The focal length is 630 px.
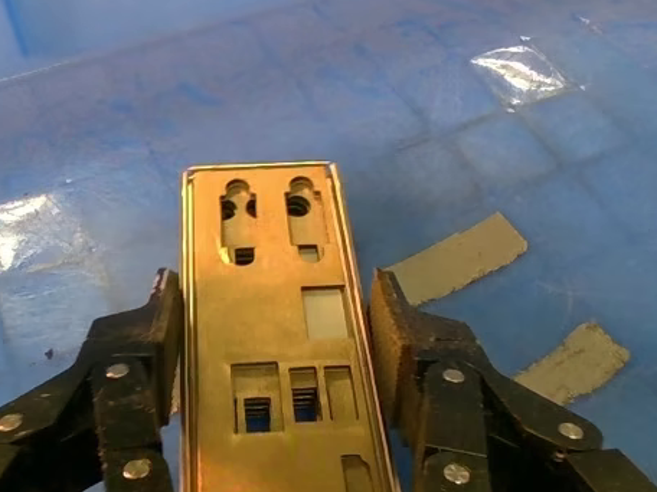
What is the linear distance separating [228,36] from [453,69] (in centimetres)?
9.0

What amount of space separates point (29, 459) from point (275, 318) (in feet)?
0.245

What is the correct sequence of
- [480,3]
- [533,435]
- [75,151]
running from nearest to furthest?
[533,435]
[75,151]
[480,3]

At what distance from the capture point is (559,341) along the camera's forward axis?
7.10 inches

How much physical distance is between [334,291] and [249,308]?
0.023 meters

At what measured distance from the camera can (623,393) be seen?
0.565 feet

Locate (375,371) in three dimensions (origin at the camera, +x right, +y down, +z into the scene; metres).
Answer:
(0.011, 0.030, 0.152)

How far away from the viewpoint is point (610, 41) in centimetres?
26.9

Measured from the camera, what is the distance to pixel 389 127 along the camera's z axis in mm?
230

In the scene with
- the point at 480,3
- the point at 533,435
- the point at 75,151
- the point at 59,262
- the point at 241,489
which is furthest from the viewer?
the point at 480,3

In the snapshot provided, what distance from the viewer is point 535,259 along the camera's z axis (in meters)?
0.198

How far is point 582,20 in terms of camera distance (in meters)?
0.277

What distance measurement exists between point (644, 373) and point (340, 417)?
0.088 meters

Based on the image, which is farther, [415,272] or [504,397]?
[415,272]

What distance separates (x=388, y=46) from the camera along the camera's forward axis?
0.847 ft

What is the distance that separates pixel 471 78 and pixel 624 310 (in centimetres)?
10.6

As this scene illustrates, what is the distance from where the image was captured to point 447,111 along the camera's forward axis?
23.7 cm

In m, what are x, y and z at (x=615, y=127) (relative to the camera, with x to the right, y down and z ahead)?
(0.100, -0.041, 0.238)

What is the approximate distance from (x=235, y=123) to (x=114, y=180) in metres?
0.049

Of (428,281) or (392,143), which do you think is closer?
(428,281)

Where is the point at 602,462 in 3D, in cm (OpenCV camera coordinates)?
(4.2, 3.4, 10.1)

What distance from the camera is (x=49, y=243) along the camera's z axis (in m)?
0.187

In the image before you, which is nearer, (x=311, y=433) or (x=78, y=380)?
(x=78, y=380)
